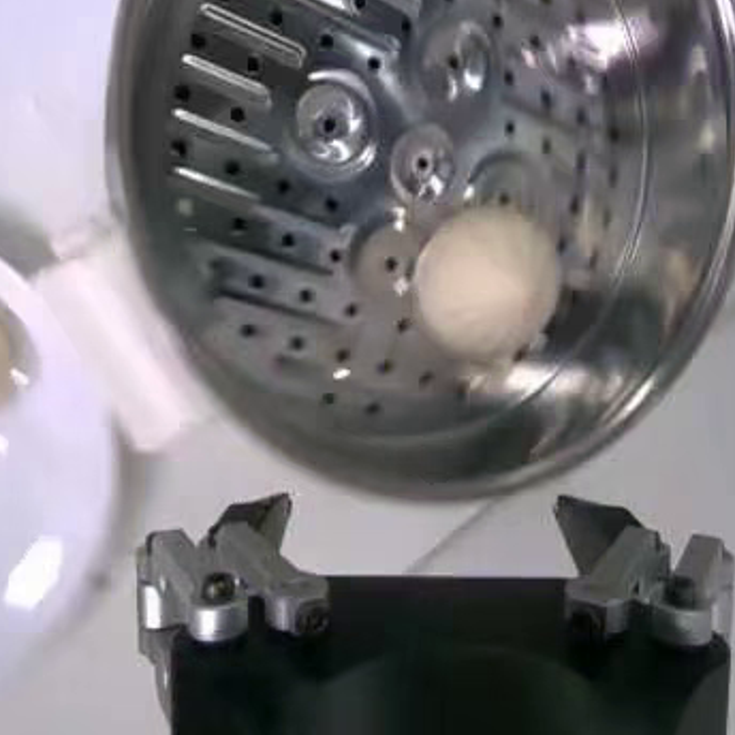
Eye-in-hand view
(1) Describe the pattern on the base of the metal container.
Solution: Small round holes and raised ridges
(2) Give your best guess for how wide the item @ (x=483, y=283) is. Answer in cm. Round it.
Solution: 7 centimetres wide.
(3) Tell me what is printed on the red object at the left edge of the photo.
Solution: The large object at the left edge is glossy white, not red, and no print can be seen on it.
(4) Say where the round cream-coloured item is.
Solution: It is inside the shiny metal container, resting on its base.
